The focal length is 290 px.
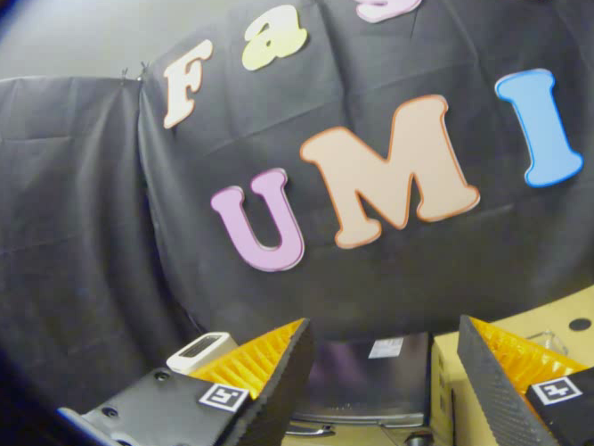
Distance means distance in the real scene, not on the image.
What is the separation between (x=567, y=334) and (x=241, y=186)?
1016 mm

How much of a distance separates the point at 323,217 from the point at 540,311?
26.45 inches

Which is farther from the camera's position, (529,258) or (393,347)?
(529,258)

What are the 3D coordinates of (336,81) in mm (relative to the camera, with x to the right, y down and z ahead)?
(82, -440, 711)

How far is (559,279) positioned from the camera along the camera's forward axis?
53.0 cm

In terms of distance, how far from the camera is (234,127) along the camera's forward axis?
906 millimetres

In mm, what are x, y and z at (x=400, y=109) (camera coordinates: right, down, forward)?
(243, -328, 645)

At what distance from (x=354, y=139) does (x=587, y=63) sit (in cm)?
71.2

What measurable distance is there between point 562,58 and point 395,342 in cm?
88.2

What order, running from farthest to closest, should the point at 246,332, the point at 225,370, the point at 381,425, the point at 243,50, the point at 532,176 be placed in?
the point at 246,332
the point at 243,50
the point at 532,176
the point at 381,425
the point at 225,370

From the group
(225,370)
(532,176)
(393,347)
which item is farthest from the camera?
(532,176)

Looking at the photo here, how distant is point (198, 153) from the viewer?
1.002 m

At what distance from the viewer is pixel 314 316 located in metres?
0.900

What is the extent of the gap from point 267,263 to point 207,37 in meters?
1.042

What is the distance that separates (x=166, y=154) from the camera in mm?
1082

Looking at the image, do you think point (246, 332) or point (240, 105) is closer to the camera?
point (240, 105)

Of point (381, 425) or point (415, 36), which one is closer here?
point (381, 425)

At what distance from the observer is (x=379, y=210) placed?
0.730 m

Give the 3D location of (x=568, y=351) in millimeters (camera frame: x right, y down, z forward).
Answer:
(512, 330, 343)

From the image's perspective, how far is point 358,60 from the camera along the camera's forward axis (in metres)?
0.669

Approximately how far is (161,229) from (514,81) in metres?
1.308

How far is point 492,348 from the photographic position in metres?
0.090

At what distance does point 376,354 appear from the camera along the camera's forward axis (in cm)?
43.2
